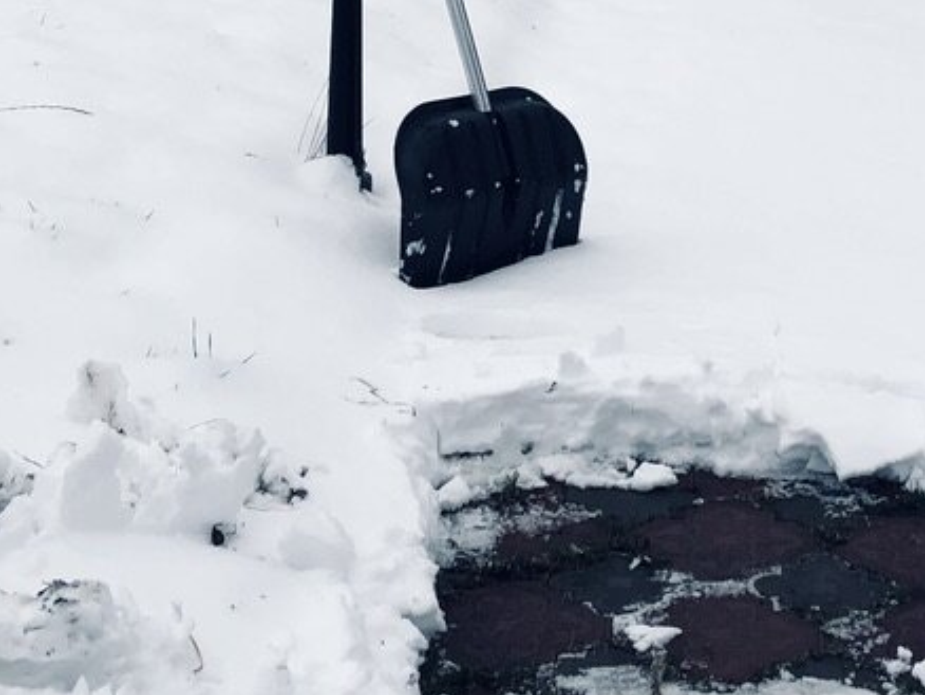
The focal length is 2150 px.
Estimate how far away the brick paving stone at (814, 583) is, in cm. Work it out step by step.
Edges: (761, 591), (870, 572)
Real size ≈ 20.6 cm
Apparent size = √((870 - 761)² + (591 - 572)²) = 111 px
Distance = focal length × real size / apparent size = 2150 × 20.6 / 111 = 399.0 cm
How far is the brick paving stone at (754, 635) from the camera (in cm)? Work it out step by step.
Edges: (673, 645), (821, 645)
Real size ≈ 26.6 cm
Apparent size = 821 - 673 = 148 px
Distance = focal length × real size / apparent size = 2150 × 26.6 / 148 = 386.4 cm
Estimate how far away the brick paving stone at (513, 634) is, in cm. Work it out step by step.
Edges: (444, 632), (609, 633)
Real size ≈ 29.7 cm
Apparent size = √((609 - 444)² + (633 - 632)²) = 165 px
Distance = focal length × real size / apparent size = 2150 × 29.7 / 165 = 387.0 cm
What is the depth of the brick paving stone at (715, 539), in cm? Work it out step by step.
Edges: (649, 542), (801, 543)
Real size ≈ 29.9 cm
Apparent size = √((801 - 649)² + (543 - 542)²) = 152 px
Distance = focal length × real size / apparent size = 2150 × 29.9 / 152 = 422.9 cm
